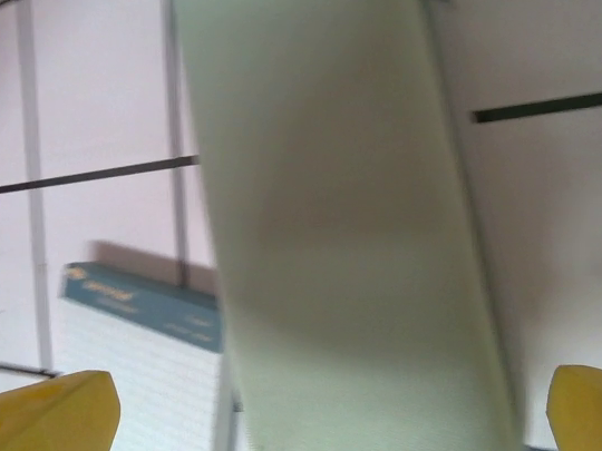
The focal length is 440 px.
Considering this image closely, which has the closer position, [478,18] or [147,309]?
[478,18]

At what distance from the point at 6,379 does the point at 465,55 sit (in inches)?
11.19

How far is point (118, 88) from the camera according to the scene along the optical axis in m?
0.20

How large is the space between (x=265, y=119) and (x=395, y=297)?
59mm

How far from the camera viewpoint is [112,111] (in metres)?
0.21

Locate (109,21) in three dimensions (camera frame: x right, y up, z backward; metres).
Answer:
(-0.087, 0.094, -0.205)

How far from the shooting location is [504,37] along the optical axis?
126mm

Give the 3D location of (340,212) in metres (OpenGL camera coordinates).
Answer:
(0.010, 0.003, -0.113)

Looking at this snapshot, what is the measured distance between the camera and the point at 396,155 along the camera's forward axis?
0.11 meters

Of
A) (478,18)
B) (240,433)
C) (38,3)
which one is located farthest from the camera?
(38,3)

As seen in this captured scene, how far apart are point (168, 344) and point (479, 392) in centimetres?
11.8

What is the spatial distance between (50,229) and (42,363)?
7.2 centimetres

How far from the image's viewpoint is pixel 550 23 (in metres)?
0.12

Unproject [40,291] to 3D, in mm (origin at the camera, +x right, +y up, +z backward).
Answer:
(-137, -35, -236)

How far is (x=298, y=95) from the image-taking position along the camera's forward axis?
118mm

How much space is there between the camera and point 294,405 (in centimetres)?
11.9

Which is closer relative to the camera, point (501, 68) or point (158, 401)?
point (501, 68)

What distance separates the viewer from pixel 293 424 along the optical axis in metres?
0.12

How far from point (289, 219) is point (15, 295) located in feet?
0.67

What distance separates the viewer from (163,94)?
0.19 m

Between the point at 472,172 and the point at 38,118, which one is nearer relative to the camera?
the point at 472,172

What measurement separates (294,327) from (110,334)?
0.11 metres

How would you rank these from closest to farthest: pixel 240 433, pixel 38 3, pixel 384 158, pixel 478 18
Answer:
pixel 384 158, pixel 478 18, pixel 240 433, pixel 38 3
